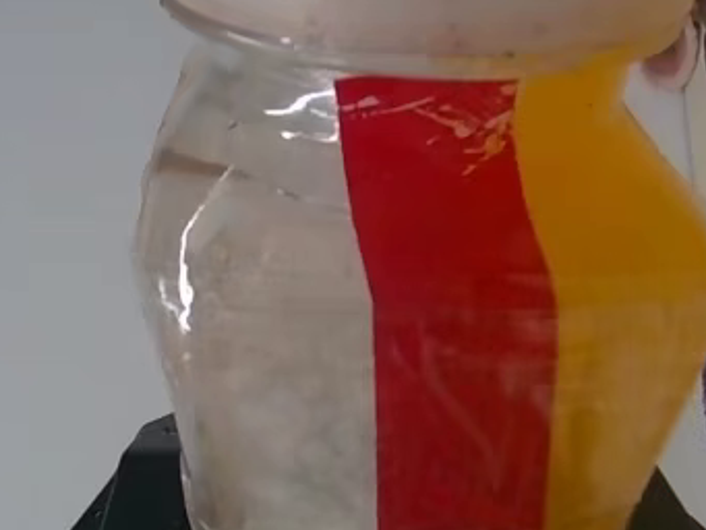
Along the camera's viewing axis, the spot at pixel (473, 464) is 2.3 inches out.
The range from the camera to the spot at pixel (533, 502) is 2.4 inches.
In camera coordinates, the spot at pixel (154, 520) has a depth of 2.6 inches.
